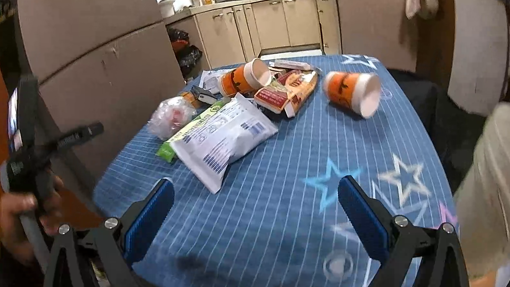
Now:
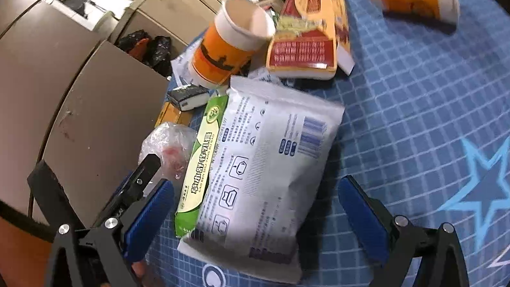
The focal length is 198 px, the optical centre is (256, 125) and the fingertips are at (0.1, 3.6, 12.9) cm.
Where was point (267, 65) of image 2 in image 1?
[254, 95]
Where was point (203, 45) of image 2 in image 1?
[233, 72]
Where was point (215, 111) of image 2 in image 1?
[217, 107]
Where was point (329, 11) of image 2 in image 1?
[298, 88]
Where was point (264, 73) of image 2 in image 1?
[252, 98]
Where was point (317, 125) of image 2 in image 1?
[261, 127]
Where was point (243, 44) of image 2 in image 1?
[251, 82]
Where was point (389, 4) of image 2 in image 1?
[330, 96]
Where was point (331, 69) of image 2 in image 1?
[279, 108]
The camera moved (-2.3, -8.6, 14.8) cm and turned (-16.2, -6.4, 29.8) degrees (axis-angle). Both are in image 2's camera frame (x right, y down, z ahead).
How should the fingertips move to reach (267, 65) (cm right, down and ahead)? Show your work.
Same point in image 1: (254, 95)
Lens distortion: too large to triangulate
Estimated depth ≈ 13.7 cm
Right of the camera ≈ 0.7 cm
Down from the camera ≈ -4.3 cm
From the fingertips = (right, down, depth) - fingertips = (0.7, -4.3, 13.7) - (0.1, 3.6, 12.9) = (0.6, -7.9, 0.8) cm
Between the fingers? no
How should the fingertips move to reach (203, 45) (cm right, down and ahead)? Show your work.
Same point in image 1: (233, 72)
Lens distortion: too large to triangulate
Estimated depth ≈ 16.3 cm
Right of the camera ≈ -4.8 cm
Down from the camera ≈ -7.2 cm
From the fingertips = (right, down, depth) - fingertips = (-4.8, -7.2, 16.3) - (0.1, 3.6, 12.9) = (-4.9, -10.8, 3.4) cm
Between the fingers? no
